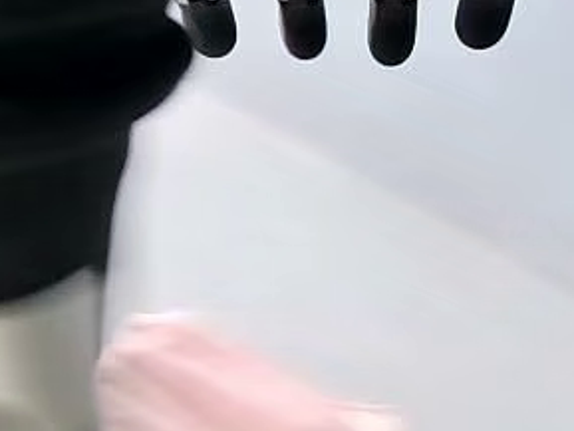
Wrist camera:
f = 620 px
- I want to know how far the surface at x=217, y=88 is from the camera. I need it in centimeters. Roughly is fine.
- 124cm
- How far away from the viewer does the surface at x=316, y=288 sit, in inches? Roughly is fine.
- 35in
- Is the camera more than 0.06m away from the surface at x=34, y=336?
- yes
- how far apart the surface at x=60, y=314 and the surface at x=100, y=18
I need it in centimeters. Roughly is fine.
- 9cm
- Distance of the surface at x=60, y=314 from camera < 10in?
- yes
